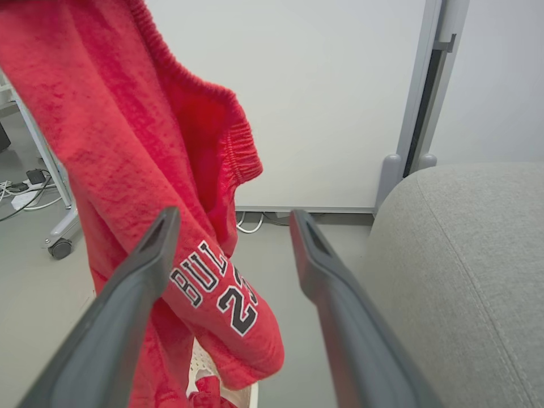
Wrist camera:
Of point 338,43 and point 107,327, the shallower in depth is point 107,327.
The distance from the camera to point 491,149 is 69.3 centimetres.
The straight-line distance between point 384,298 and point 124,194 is 39.3 centimetres.
